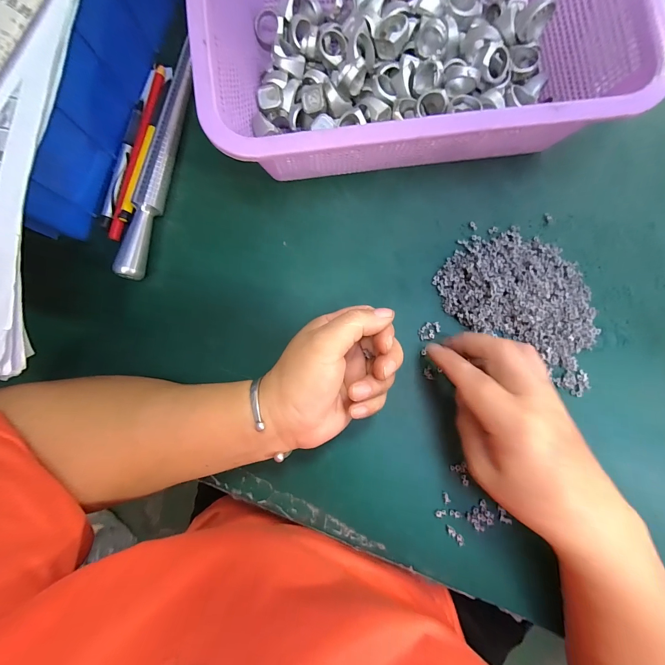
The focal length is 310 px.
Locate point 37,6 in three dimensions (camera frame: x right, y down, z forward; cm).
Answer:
(-17.2, -19.1, 18.0)

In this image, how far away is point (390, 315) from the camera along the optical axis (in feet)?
0.677

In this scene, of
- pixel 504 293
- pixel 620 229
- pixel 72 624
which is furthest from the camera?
pixel 620 229

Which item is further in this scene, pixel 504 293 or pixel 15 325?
pixel 504 293

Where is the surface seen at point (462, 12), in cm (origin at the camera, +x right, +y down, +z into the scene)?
(10.3, -25.5, 24.6)

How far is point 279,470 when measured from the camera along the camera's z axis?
248 mm

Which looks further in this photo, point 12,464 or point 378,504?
point 378,504

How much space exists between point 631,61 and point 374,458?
1.092 ft

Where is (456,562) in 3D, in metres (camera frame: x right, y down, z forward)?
(0.095, 0.177, 0.237)

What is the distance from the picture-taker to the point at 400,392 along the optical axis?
0.834 feet

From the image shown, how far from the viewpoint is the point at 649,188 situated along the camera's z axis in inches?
10.79

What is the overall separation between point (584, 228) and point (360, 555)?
0.330 meters

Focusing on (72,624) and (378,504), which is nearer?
(72,624)

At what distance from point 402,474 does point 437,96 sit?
11.74 inches

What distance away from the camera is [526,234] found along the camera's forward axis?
26.4cm

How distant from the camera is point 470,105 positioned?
0.236 metres

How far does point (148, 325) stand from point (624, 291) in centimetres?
40.7

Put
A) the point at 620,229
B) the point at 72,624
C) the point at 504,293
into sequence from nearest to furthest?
the point at 72,624 → the point at 504,293 → the point at 620,229

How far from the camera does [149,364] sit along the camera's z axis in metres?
0.264

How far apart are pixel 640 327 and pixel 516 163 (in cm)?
17.3

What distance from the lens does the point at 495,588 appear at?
0.235m

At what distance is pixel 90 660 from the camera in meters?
0.117

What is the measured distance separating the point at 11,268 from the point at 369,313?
8.59 inches
